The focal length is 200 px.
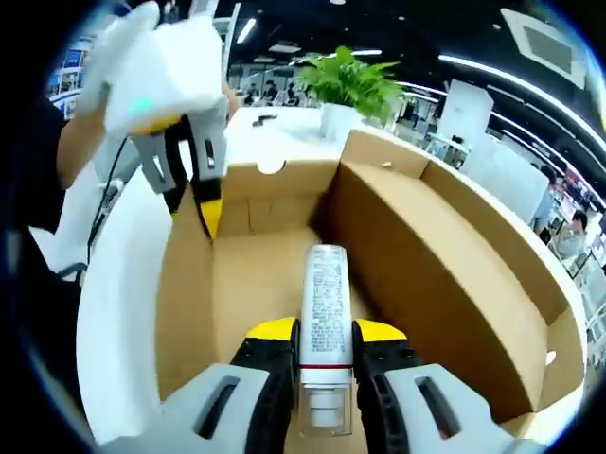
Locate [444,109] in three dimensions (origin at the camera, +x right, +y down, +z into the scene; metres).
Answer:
(3.288, -3.163, 3.663)

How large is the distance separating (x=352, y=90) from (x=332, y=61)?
0.12 metres

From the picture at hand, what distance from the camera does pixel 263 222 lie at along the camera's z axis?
0.752 ft

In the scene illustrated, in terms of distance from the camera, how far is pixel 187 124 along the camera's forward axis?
0.11 m

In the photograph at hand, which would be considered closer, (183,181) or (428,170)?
(183,181)

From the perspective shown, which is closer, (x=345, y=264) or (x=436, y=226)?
(x=345, y=264)

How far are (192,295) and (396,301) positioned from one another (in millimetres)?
159

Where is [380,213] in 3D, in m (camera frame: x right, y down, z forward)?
(0.054, -0.016, 0.167)

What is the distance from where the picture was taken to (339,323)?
0.10 metres

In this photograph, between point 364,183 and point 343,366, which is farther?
point 364,183

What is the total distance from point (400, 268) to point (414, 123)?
5.70 m

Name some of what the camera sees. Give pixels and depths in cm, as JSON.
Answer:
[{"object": "box", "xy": [436, 255], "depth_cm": 12.0}, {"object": "potted green plant", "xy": [345, 80], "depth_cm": 48.1}]

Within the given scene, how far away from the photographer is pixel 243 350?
0.07 meters

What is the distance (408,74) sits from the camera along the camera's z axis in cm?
374.0

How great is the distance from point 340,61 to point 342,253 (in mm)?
633

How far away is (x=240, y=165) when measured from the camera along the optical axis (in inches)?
6.92

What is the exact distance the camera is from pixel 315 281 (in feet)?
0.37

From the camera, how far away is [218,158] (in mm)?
142
